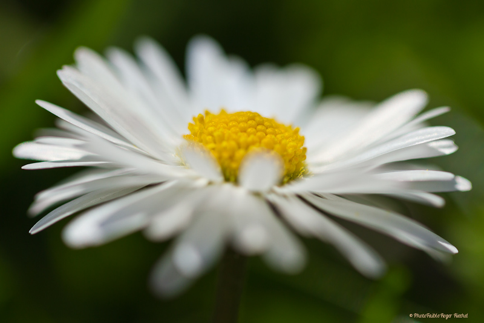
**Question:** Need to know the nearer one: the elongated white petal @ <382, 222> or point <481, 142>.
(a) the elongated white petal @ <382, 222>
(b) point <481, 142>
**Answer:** a

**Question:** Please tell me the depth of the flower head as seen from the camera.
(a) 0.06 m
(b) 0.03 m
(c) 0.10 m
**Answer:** b

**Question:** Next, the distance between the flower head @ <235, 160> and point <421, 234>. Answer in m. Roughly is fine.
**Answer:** 0.01 m.

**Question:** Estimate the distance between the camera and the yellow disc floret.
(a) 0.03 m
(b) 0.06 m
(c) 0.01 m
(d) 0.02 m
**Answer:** a

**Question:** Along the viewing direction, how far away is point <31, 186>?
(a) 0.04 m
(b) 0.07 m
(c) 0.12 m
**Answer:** a

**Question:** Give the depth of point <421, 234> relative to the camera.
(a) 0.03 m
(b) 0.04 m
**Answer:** a

